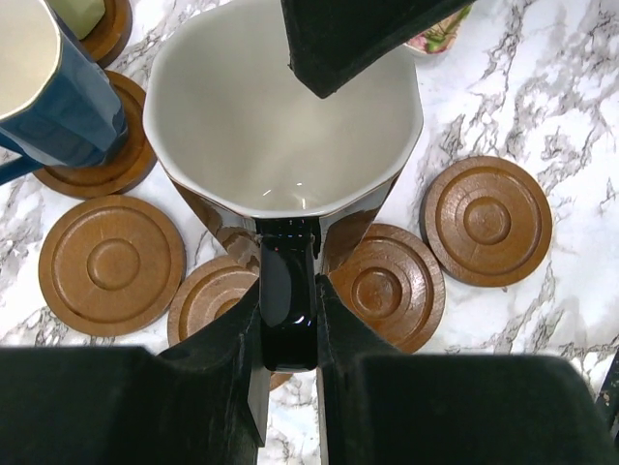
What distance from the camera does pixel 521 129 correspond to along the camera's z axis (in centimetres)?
33.6

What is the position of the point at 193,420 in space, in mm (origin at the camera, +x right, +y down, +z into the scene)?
(-16, 25, 51)

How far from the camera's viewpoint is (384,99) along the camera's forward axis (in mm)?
131

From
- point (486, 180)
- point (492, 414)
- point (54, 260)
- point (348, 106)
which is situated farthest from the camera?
point (486, 180)

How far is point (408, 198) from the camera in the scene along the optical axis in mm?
322

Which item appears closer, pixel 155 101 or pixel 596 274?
pixel 155 101

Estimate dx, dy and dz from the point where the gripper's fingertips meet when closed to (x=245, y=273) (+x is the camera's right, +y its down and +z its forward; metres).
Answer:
(-0.046, 0.010, 0.147)

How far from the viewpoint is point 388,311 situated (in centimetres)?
30.2

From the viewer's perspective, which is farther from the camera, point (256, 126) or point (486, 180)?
point (486, 180)

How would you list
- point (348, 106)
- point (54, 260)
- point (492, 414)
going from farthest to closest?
point (54, 260), point (348, 106), point (492, 414)

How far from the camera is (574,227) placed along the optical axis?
0.327 meters

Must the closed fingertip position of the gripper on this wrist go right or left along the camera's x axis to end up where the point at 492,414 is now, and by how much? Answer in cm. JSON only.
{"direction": "right", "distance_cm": 2.1}

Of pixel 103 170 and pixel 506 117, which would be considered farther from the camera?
pixel 506 117

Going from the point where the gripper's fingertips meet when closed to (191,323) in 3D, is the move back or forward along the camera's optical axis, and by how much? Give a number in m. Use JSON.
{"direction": "forward", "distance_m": 0.141}

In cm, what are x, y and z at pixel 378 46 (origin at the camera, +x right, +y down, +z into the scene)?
(1.7, -4.7, 9.3)

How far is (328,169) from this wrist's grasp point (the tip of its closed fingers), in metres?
0.052

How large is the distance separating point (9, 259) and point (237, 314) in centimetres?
29.5

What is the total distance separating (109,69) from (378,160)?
0.299m

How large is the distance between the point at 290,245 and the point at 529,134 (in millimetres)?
317

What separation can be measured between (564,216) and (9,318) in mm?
464

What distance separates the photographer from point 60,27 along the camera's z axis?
20.2 cm

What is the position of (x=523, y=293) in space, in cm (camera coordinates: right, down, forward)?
(17.8, 4.7, 31.6)

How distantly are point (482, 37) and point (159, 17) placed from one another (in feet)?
0.963

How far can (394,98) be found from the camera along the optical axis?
127 mm

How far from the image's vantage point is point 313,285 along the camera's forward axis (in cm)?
10.9

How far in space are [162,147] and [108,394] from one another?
0.086 metres

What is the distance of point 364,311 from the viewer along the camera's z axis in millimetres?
301
